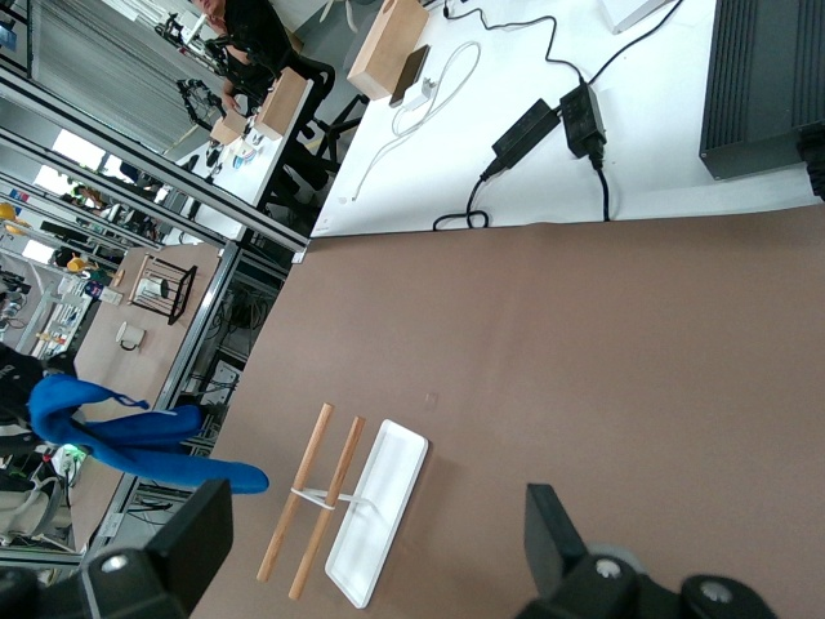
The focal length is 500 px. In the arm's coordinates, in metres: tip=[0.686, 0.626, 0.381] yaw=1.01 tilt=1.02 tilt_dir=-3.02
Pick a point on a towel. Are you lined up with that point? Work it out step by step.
Towel: pixel (123, 432)
Spot straight below the gripper: (751, 580)
Gap right in the image ~ -0.397 m
Gap up in the image ~ 0.136 m
Image right, in the arm's axes = (cos(yaw), sin(yaw)) = (cos(1.01), sin(1.01)) = (0.532, 0.847)
Image up, in the arm's axes = (-sin(yaw), cos(yaw)) = (-0.847, 0.532)
Move = gap right * image right + gap up * image up = -0.397 * (0.532, 0.847) + 0.136 * (-0.847, 0.532) = (-0.326, -0.264) m
Goal = tip + move = (0.686, 0.626) + (-0.326, -0.264) = (0.360, 0.362) m
Length of the move = sqrt((-0.326)**2 + (-0.264)**2) = 0.419 m
Lined up (within 0.02 m)? 0.419 >= 0.02, so no
